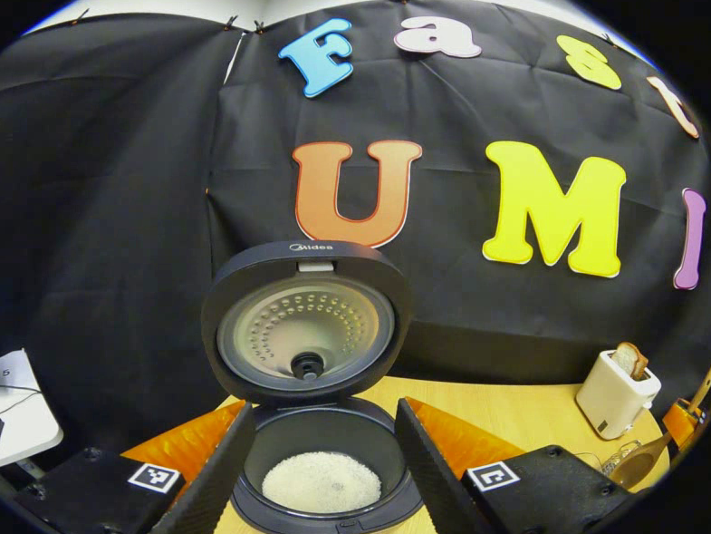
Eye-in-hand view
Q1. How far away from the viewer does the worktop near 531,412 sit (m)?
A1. 0.472 m

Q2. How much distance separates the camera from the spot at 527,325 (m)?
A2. 0.537 m

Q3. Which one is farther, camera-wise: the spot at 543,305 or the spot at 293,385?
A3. The spot at 543,305

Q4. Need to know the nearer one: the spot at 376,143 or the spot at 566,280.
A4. The spot at 566,280

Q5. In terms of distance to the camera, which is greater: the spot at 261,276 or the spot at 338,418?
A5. The spot at 338,418

